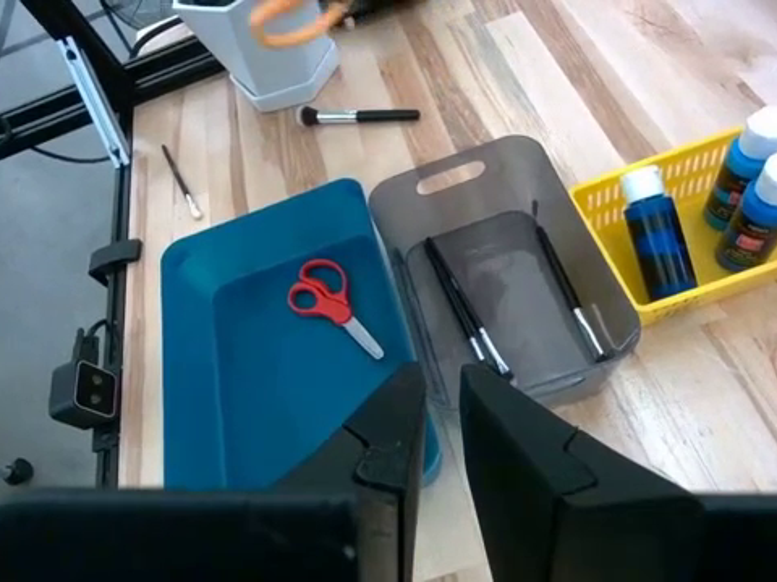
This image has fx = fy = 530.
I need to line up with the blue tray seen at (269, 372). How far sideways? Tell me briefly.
Approximately 11.7cm left.
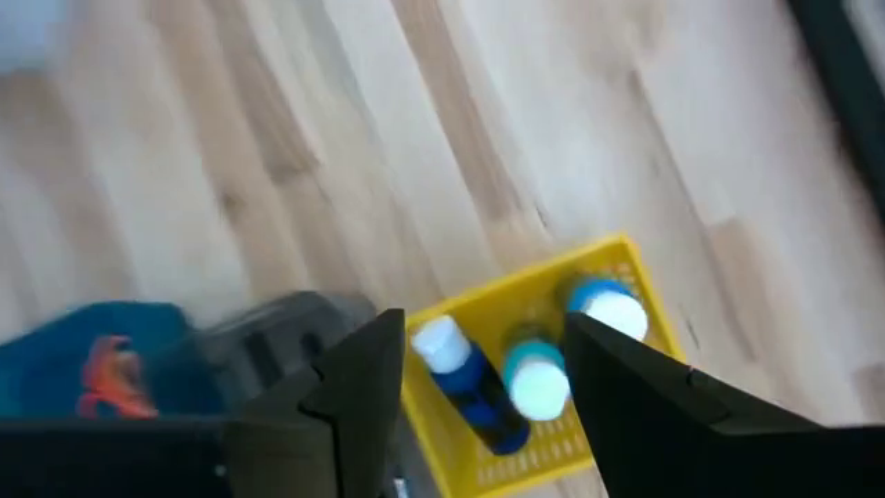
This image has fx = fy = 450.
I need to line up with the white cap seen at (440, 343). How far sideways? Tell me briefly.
Approximately 1.2cm left.
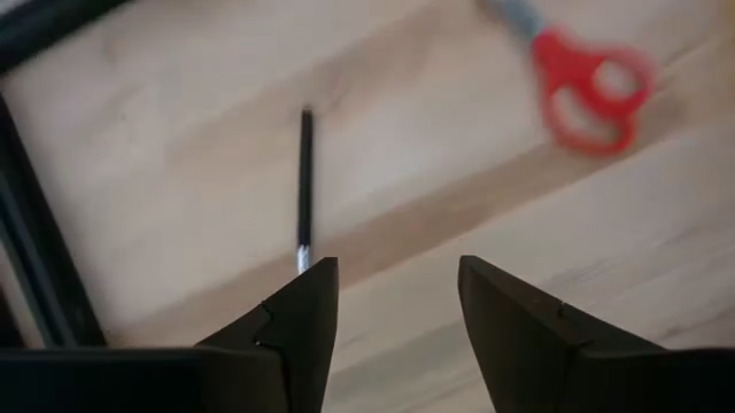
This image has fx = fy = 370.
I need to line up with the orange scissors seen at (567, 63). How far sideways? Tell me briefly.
Approximately 10.0cm right.
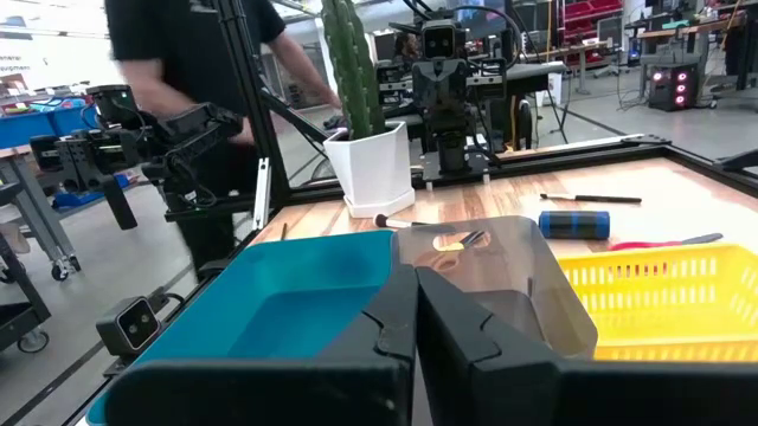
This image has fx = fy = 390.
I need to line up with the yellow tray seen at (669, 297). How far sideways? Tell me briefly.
Approximately 23.9cm right.
